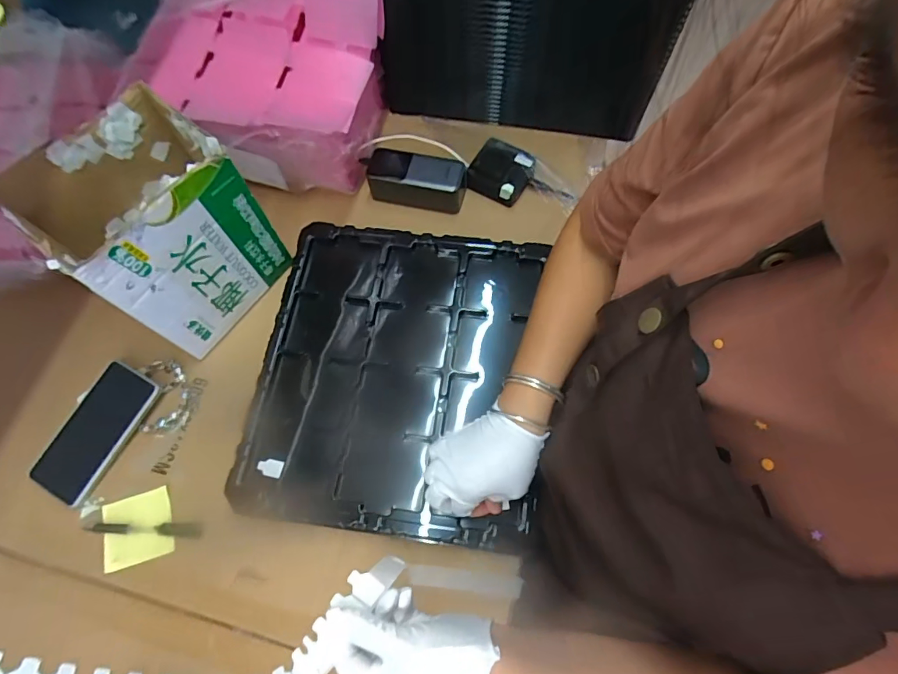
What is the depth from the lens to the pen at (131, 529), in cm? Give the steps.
Edges: (87, 530), (203, 530)
True span parallel to the image plane ≈ 13.4 cm
Span in pixels = 203 - 87 = 116 px
Focal length ≈ 460 px
Depth = focal length · true span / span in pixels = 460 · 13.4 / 116 = 53.1 cm
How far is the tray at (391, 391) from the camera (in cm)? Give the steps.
Edges: (404, 231), (376, 534)
True span parallel to the image plane ≈ 36.8 cm
Span in pixels = √((404 - 376)² + (534 - 231)²) = 304 px
Depth = focal length · true span / span in pixels = 460 · 36.8 / 304 = 55.7 cm
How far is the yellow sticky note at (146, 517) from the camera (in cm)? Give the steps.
Edges: (164, 485), (104, 573)
True span parallel to the image plane ≈ 12.2 cm
Span in pixels = √((164 - 104)² + (573 - 485)²) = 107 px
Depth = focal length · true span / span in pixels = 460 · 12.2 / 107 = 52.4 cm
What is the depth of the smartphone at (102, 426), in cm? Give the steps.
Edges: (141, 372), (49, 494)
True span parallel to the image plane ≈ 18.3 cm
Span in pixels = √((141 - 49)² + (494 - 372)²) = 153 px
Depth = focal length · true span / span in pixels = 460 · 18.3 / 153 = 55.0 cm
